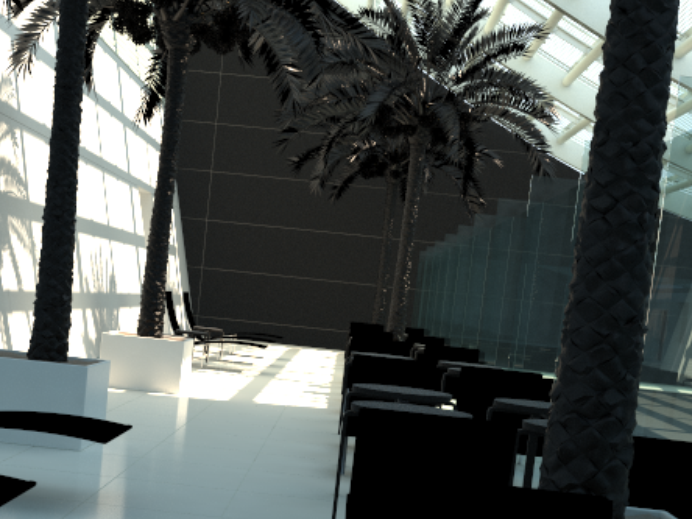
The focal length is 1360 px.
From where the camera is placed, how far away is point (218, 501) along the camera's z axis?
844 cm

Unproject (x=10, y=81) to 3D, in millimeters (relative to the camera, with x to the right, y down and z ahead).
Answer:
(-4398, -2298, 18017)

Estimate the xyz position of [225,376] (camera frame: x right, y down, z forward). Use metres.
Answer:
(-1.82, 1.76, 20.41)

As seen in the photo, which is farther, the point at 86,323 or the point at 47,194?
the point at 86,323

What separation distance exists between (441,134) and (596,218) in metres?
18.6

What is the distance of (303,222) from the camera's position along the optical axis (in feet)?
116

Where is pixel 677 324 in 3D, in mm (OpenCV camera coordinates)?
(1723, 353, 7242)

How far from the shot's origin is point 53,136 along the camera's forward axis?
1073 cm

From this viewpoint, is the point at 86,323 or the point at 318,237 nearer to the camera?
the point at 86,323

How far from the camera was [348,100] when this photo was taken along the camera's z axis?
21926mm

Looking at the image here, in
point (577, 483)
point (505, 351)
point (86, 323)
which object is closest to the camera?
point (577, 483)

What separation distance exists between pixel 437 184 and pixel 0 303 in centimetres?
2067

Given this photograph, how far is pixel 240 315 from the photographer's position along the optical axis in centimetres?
3530

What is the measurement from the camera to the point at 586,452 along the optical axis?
4.84 meters

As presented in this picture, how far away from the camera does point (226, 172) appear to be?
3542 centimetres

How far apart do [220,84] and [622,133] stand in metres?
31.1

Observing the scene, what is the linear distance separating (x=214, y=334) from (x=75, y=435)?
28071 mm

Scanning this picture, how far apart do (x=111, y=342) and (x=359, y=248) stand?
19.5m

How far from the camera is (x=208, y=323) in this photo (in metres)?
35.3

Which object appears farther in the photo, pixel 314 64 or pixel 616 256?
pixel 314 64

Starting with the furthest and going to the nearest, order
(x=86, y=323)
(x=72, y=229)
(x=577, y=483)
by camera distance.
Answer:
(x=86, y=323), (x=72, y=229), (x=577, y=483)

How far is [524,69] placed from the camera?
28.8 meters

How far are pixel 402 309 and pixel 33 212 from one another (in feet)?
25.4
